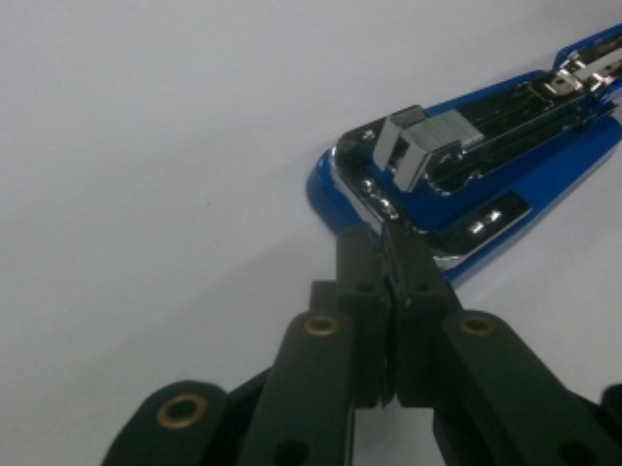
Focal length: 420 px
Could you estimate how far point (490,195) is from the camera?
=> Approximately 127 millimetres
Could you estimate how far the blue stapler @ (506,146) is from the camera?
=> Approximately 126 millimetres
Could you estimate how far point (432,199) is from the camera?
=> Approximately 119 millimetres
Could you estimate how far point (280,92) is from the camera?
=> Approximately 163 millimetres
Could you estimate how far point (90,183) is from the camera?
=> Approximately 128 millimetres
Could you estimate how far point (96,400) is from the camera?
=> Approximately 97 millimetres
